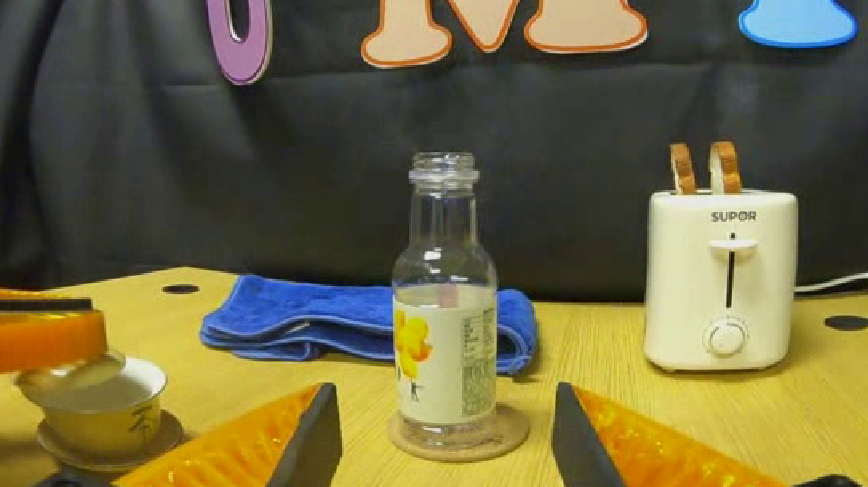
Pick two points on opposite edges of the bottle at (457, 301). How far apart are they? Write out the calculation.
True size ≈ 5.5 cm
Endpoints: (393, 304), (494, 300)
Size in pixels = sqrt((494 - 393)^2 + (304 - 300)^2) = 101 px
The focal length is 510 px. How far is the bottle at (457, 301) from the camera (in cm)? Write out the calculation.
Depth = focal length * true size / size in pixels = 510 * 5.5 / 101 = 27.8 cm
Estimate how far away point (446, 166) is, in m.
0.284
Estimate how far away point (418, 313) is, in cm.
26.5
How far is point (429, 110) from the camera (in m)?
0.657
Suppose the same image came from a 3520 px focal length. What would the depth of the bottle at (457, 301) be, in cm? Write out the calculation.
Depth = focal length * true size / size in pixels = 3520 * 5.5 / 101 = 191.7 cm
